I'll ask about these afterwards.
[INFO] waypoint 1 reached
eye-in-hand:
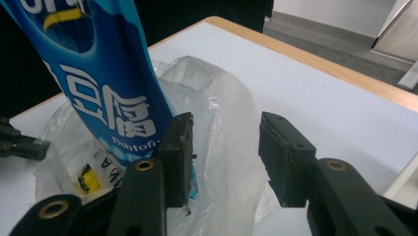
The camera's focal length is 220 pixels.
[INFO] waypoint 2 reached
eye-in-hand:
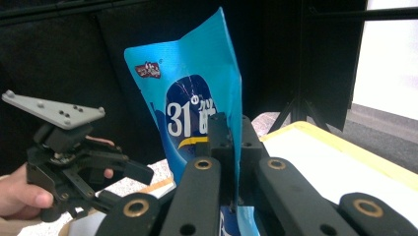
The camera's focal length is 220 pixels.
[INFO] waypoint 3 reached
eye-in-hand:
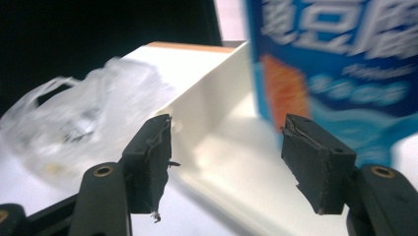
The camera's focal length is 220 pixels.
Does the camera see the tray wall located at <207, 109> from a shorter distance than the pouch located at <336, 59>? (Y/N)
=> N
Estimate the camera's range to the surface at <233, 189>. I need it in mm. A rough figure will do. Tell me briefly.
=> Close to 229 millimetres.
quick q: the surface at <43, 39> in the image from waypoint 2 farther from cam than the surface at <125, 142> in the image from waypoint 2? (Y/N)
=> N
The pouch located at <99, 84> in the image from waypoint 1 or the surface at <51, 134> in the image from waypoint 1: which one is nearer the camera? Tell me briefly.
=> That would be the pouch located at <99, 84> in the image from waypoint 1.
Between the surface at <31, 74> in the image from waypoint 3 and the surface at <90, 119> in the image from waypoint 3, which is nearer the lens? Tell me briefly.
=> Going with the surface at <90, 119> in the image from waypoint 3.
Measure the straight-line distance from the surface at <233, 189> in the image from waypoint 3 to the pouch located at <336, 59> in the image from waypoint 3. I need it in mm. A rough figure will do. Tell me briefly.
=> My estimate is 156 millimetres.
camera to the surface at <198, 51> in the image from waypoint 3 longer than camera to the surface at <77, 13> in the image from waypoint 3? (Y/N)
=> N
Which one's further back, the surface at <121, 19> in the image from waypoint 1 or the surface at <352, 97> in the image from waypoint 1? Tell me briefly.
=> I think the surface at <352, 97> in the image from waypoint 1.
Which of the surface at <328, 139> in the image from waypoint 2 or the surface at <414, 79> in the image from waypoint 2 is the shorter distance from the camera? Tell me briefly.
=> The surface at <328, 139> in the image from waypoint 2, by the look of it.
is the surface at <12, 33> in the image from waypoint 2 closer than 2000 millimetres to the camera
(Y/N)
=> Y
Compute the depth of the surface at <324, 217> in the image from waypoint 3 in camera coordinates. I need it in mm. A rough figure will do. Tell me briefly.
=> Its depth is about 192 millimetres.
